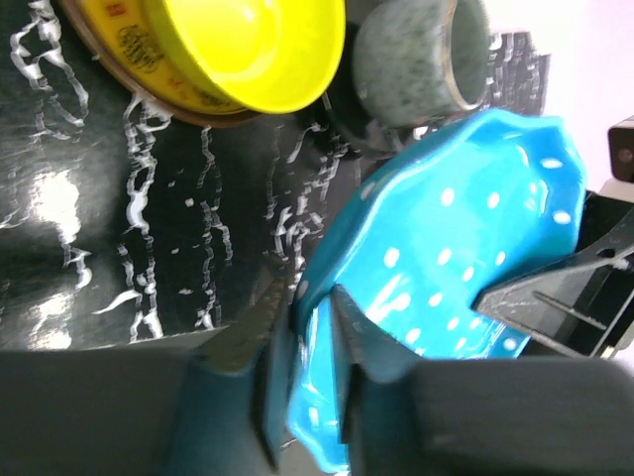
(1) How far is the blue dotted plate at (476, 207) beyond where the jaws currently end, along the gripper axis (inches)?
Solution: Something like 2.1 inches.
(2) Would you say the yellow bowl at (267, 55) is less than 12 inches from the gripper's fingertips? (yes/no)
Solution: yes
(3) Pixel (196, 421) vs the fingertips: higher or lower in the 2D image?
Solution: In the 2D image, pixel (196, 421) appears lower than the fingertips.
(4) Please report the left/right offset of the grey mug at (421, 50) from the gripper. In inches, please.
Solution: It's 2.7 inches to the right.
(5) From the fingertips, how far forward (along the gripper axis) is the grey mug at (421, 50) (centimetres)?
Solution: The grey mug at (421, 50) is 17.5 centimetres ahead.
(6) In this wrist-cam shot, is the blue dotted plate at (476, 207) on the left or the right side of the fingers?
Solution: It's right for the blue dotted plate at (476, 207).
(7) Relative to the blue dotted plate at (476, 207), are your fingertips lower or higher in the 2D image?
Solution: In the 2D image, the fingertips appear lower than the blue dotted plate at (476, 207).
